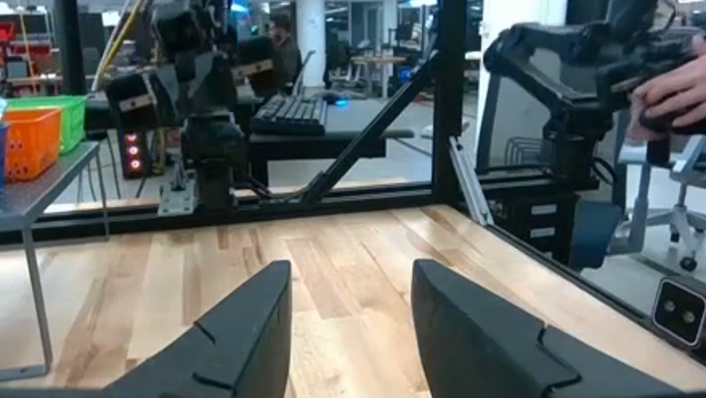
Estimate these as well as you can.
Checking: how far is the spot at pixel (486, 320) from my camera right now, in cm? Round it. Maybe 8 centimeters.
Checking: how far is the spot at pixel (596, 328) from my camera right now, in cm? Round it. Maybe 48 centimeters.
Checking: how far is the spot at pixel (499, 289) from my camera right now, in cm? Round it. Maybe 55 centimeters.
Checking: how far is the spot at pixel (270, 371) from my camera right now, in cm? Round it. Maybe 8 centimeters.
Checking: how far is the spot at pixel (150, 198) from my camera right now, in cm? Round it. Maybe 79 centimeters.
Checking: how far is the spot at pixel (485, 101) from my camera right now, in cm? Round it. Maybe 185 centimeters.
